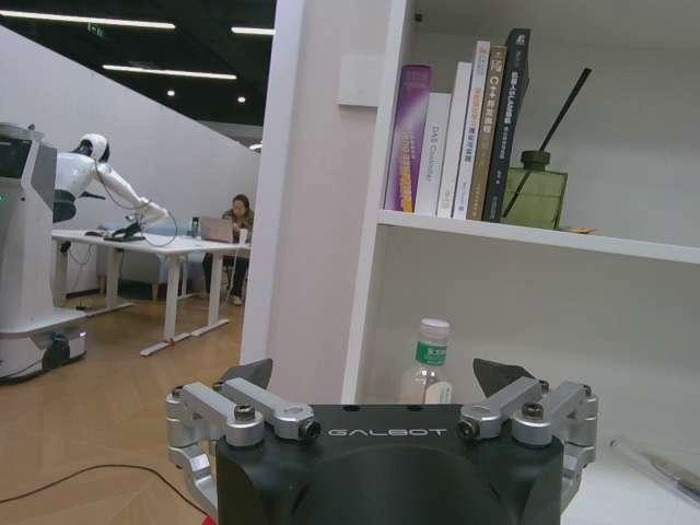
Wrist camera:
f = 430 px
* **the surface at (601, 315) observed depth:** 29 inches
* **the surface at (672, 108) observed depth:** 28 inches
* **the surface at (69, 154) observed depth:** 102 inches
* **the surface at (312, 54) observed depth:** 32 inches
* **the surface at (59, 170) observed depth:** 99 inches
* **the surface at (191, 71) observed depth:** 231 inches
